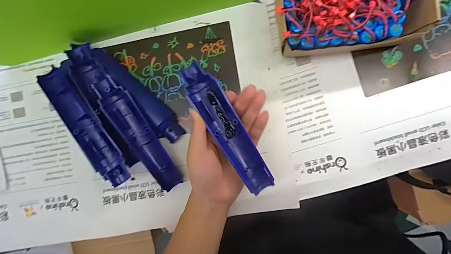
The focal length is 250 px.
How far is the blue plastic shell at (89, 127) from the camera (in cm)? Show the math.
Endpoints: (49, 72), (122, 183)
Physical size ≈ 17.1 cm
Apparent size = √((122 − 49)² + (183 − 72)²) = 133 px
Depth = focal length × physical size ÷ apparent size = 250 × 17.1 ÷ 133 = 32.1 cm
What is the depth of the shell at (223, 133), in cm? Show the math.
Endpoints: (189, 66), (261, 191)
Physical size ≈ 17.1 cm
Apparent size = √((261 − 189)² + (191 − 66)²) = 144 px
Depth = focal length × physical size ÷ apparent size = 250 × 17.1 ÷ 144 = 29.7 cm
